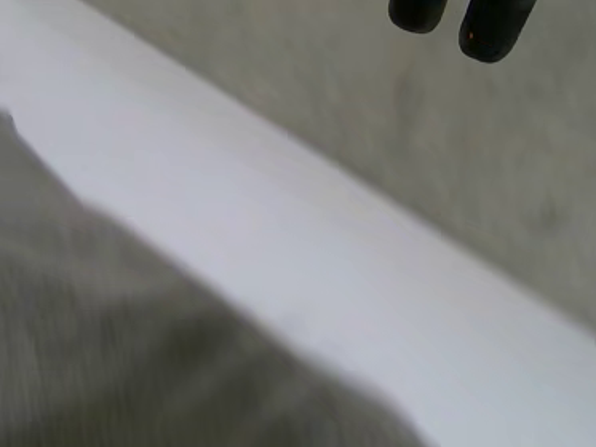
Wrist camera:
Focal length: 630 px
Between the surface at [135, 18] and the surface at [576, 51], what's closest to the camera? surface at [576, 51]
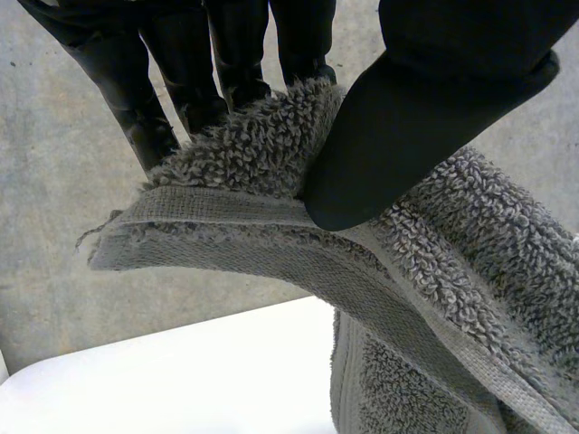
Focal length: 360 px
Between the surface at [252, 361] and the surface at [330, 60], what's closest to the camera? surface at [252, 361]
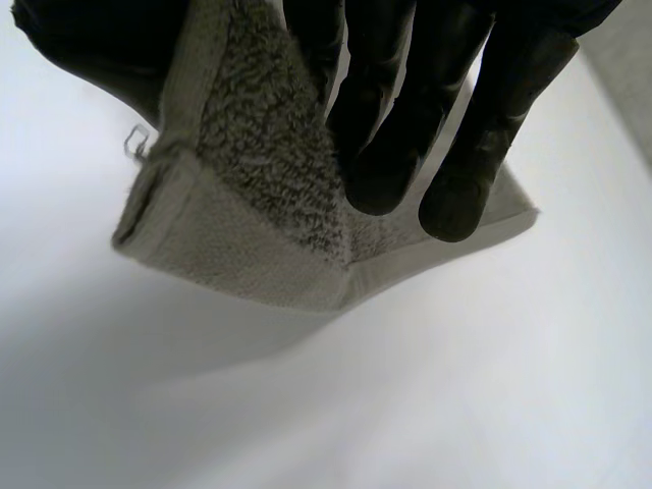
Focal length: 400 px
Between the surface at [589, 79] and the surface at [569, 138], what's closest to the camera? surface at [569, 138]
